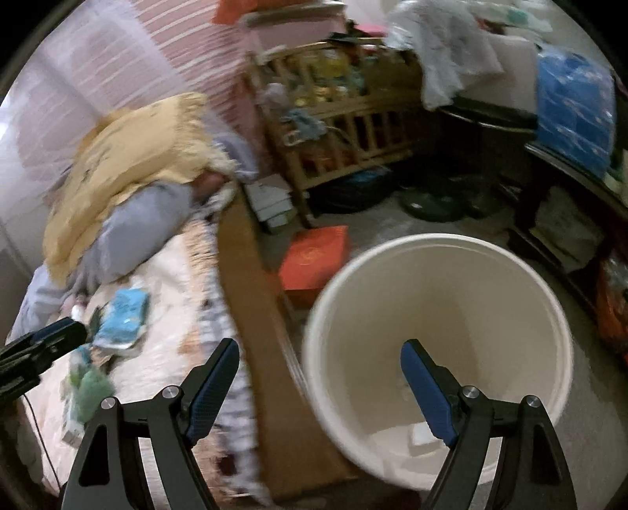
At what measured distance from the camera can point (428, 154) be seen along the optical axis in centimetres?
103.5

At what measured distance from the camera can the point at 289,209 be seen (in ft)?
3.65

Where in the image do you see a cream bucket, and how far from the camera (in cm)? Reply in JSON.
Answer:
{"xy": [432, 241], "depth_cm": 26.0}

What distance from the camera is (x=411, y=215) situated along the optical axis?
1.02m

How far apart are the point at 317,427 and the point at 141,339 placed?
289 millimetres

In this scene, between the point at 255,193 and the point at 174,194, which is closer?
the point at 174,194

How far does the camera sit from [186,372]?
0.689ft

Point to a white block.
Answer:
[422, 436]

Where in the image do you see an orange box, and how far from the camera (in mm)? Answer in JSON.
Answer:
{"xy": [314, 255], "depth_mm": 831}

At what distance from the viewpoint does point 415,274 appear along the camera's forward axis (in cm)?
28.5

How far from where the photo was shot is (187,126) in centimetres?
41.4

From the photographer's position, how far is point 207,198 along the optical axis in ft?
1.55

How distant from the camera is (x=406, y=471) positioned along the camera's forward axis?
117 mm

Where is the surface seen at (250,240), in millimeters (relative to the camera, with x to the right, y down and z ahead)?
(-104, -59, 373)

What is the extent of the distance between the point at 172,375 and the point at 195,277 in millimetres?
145

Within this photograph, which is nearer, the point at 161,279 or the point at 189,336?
the point at 189,336

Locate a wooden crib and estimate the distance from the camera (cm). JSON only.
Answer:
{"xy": [345, 130], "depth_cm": 88.0}

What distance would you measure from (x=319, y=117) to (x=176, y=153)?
64.8cm

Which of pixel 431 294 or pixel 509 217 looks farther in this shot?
pixel 509 217

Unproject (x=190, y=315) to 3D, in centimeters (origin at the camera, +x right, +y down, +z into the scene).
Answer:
(-16.3, 4.8, 28.1)

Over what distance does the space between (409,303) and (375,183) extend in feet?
2.89
